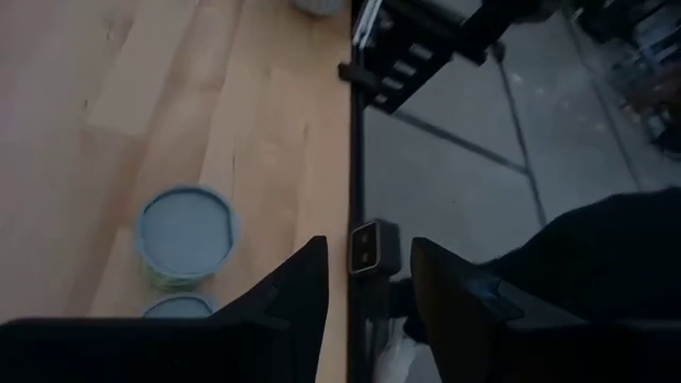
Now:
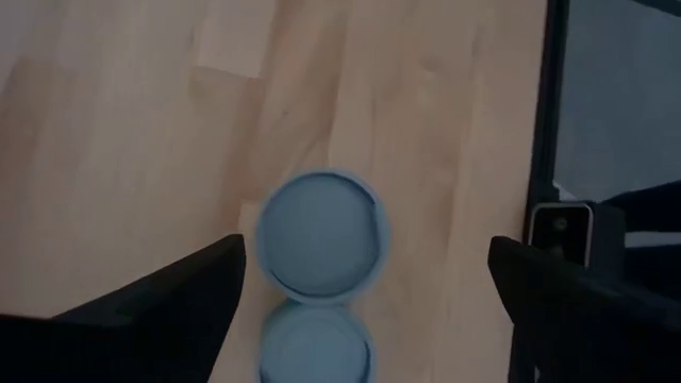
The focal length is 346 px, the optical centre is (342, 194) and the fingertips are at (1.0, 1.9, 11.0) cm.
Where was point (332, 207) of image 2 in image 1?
[197, 214]
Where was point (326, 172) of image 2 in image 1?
[192, 188]
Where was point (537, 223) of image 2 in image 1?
[354, 242]
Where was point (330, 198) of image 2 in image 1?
[196, 207]
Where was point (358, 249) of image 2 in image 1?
[217, 243]
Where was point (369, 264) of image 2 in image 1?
[225, 252]
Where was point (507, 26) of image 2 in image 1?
[326, 123]
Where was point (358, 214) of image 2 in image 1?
[217, 219]
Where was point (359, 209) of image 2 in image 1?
[218, 216]
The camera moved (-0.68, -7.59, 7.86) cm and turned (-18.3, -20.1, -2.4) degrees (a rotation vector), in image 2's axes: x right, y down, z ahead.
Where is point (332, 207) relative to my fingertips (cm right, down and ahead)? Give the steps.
In image 1: (197, 214)
Lens distortion: small
Corrected for the turn = (197, 214) rotated by (18.3, 20.1, 2.4) degrees = (326, 100)
Shift in y = 100 - 207 = -107 px
Pixels from centre = 100 - 194 = -94 px
Depth = (focal length · move down - pixels from centre · move ahead) / shift = (346 · (-7.59) - (-94) · 7.86) / (-107) = (-2626.14 - (-738.84)) / (-107) = -1887.3 / (-107) = 17.6 cm
Right of the camera = (x - centre x) · depth / focal length = (332 - 342) · 17.6 / 346 = -0.5 cm
Down from the camera = (y - centre y) · depth / focal length = (207 - 194) · 17.6 / 346 = 0.7 cm
From the fingertips = (right, down, depth) - fingertips = (-0.5, 0.7, 17.6) - (1.0, 1.9, 11.0) = (-1.5, -1.2, 6.6) cm
Is that point where the fingertips would close? no
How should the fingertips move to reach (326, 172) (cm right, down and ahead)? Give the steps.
In image 1: (192, 188)
Lens distortion: small
Corrected for the turn = (192, 188) rotated by (18.3, 20.1, 2.4) degrees = (321, 73)
Shift in y = 73 - 172 = -99 px
Pixels from centre = 73 - 194 = -121 px
Depth = (focal length · move down - pixels from centre · move ahead) / shift = (346 · (-7.59) - (-121) · 7.86) / (-99) = (-2626.14 - (-951.06)) / (-99) = -1675.08 / (-99) = 16.9 cm
Right of the camera = (x - centre x) · depth / focal length = (326 - 342) · 16.9 / 346 = -0.8 cm
Down from the camera = (y - centre y) · depth / focal length = (172 - 194) · 16.9 / 346 = -1.1 cm
From the fingertips = (right, down, depth) - fingertips = (-0.8, -1.1, 16.9) - (1.0, 1.9, 11.0) = (-1.8, -3.0, 5.9) cm
Is that point where the fingertips would close? no
